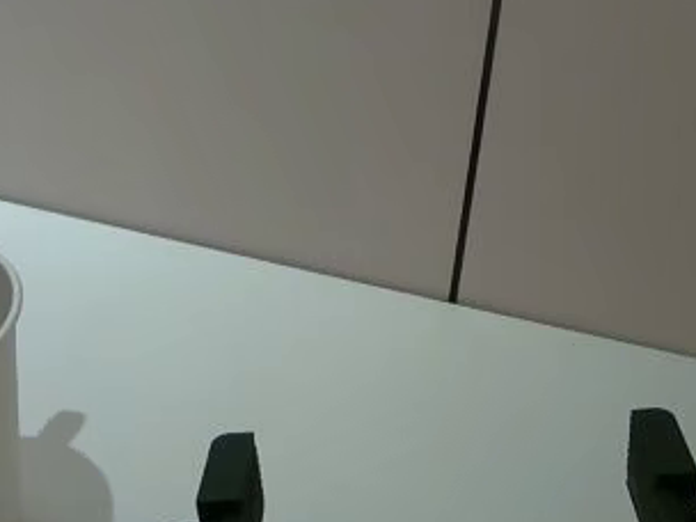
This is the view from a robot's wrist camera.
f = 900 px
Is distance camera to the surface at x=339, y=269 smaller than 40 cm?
No
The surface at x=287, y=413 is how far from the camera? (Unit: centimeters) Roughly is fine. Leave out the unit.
43
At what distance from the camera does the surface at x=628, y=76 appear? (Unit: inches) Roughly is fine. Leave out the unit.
16
